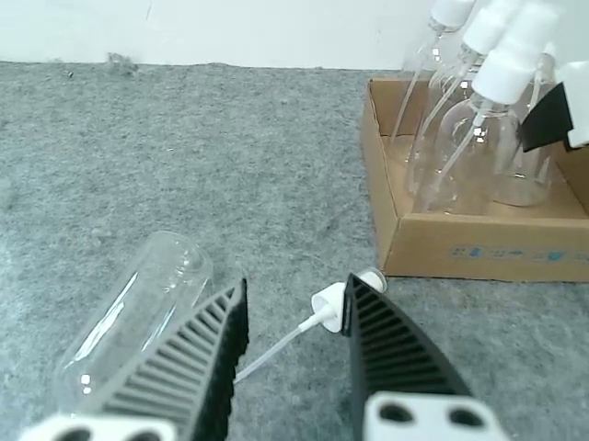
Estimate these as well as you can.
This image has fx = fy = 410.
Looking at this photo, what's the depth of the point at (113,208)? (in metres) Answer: 0.313 metres
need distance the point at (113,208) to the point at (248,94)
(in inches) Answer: 7.2 inches
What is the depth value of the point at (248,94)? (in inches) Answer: 16.5 inches
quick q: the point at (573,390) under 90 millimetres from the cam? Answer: No
